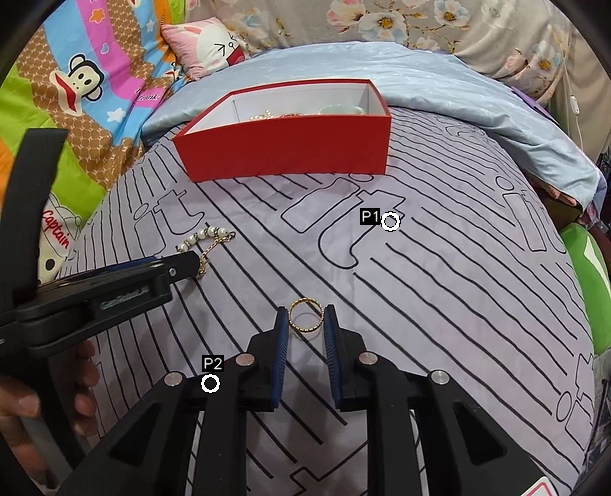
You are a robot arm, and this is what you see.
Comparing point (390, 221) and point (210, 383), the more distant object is point (390, 221).
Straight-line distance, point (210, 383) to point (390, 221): 17cm.
